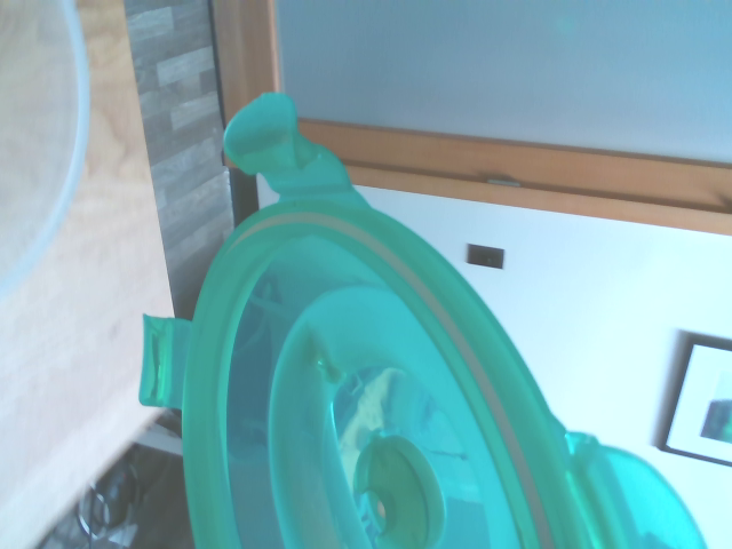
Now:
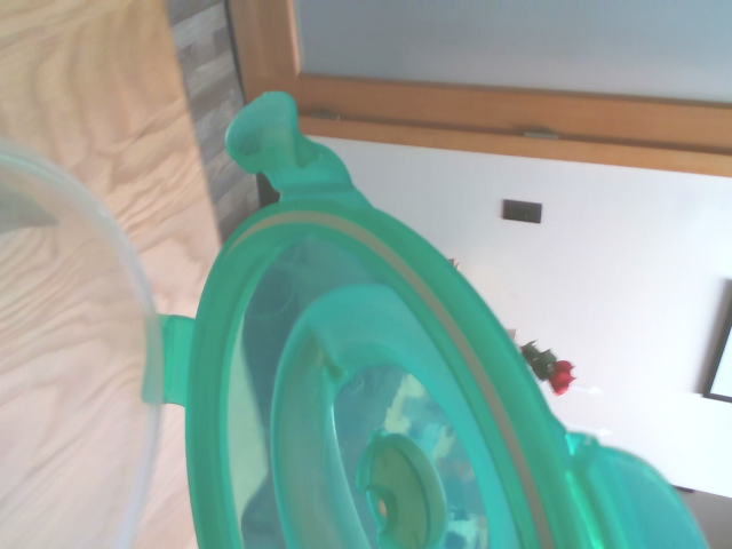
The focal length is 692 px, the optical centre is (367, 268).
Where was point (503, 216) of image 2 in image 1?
[468, 260]
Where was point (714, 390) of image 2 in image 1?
[670, 443]
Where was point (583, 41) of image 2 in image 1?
[543, 96]
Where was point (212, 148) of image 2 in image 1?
[190, 180]
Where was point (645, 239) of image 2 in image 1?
[602, 287]
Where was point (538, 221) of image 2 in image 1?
[500, 266]
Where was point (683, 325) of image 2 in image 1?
[639, 374]
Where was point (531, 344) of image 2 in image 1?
hidden
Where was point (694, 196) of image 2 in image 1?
[647, 245]
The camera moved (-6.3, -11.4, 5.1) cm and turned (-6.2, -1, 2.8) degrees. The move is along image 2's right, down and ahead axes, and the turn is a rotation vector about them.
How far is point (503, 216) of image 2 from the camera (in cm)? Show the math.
Same point in image 1: (468, 260)
Lens distortion: small
Corrected for the turn = (468, 260) rotated by (6.2, 1, -2.8) degrees = (479, 179)
Parallax in y = 179 - 216 = -37 px
Pixels from centre = 179 - 268 = -89 px
Depth = (focal length · move down - pixels from centre · move ahead) / parallax = (692 · (-11.4) - (-89) · 5.1) / (-37) = (-7888.8 - (-453.9)) / (-37) = -7434.9 / (-37) = 200.9 cm
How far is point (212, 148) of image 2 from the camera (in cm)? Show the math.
Same point in image 1: (190, 180)
Lens distortion: small
Corrected for the turn = (190, 180) rotated by (6.2, 1, -2.8) degrees = (194, 112)
Parallax in y = 112 - 148 = -36 px
Pixels from centre = 112 - 268 = -156 px
Depth = (focal length · move down - pixels from centre · move ahead) / parallax = (692 · (-11.4) - (-156) · 5.1) / (-36) = (-7888.8 - (-795.6)) / (-36) = -7093.2 / (-36) = 197.0 cm
